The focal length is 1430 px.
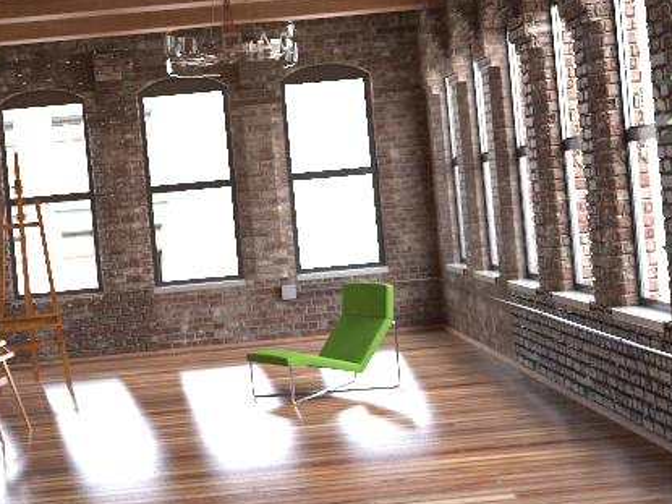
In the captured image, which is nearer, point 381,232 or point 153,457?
point 153,457

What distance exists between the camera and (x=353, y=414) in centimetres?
983

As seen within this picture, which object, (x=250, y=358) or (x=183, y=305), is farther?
(x=183, y=305)

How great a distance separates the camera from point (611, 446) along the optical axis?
799 centimetres

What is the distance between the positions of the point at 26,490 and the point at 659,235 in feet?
12.6

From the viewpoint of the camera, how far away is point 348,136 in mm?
15084

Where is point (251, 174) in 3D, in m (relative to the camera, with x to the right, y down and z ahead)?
(-0.88, -0.81, 14.83)

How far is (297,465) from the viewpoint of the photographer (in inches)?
320

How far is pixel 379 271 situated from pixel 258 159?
67.5 inches

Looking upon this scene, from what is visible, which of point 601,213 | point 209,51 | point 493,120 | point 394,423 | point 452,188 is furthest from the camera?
point 452,188

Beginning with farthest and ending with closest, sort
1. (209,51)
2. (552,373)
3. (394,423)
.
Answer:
(552,373) > (394,423) > (209,51)

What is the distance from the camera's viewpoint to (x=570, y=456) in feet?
25.6

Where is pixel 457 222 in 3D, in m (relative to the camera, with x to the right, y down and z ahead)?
(1.21, -0.30, 14.50)

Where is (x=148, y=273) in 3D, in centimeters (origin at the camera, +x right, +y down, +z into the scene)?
(-195, 22, 1481)

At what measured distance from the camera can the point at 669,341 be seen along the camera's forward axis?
300 inches

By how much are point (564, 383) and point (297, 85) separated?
5980 mm

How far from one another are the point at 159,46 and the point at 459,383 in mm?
5588

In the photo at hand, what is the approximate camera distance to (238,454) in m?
8.64

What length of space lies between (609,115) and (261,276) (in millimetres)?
6805

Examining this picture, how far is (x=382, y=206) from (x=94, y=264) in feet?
10.1

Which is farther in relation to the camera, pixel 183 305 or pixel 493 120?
pixel 183 305

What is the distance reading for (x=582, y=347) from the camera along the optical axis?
945cm

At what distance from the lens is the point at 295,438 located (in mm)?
9046
